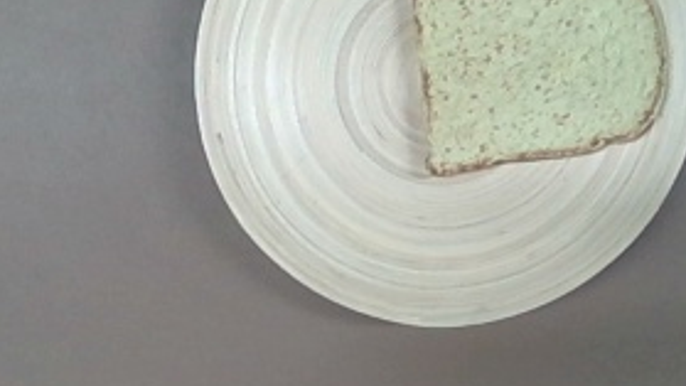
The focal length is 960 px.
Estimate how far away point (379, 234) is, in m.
0.606
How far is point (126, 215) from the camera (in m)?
0.631
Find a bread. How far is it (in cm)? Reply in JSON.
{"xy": [542, 65], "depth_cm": 56.9}
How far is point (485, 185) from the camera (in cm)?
60.1
